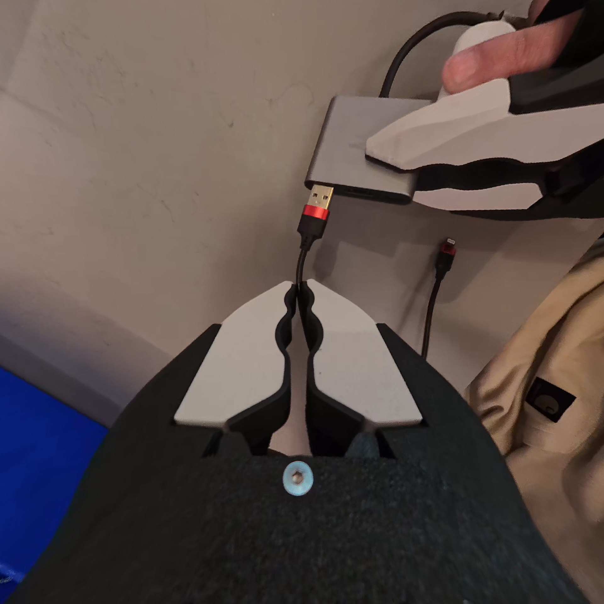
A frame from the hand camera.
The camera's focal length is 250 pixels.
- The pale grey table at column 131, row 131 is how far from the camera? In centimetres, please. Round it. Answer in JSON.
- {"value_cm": 19}
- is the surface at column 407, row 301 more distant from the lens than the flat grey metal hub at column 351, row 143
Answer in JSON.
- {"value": true}
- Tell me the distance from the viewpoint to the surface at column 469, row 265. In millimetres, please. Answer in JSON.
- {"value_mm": 191}
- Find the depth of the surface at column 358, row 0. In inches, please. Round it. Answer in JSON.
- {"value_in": 7}
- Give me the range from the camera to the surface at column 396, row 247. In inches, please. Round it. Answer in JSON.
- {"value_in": 8}
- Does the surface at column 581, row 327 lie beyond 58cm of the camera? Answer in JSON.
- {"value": false}
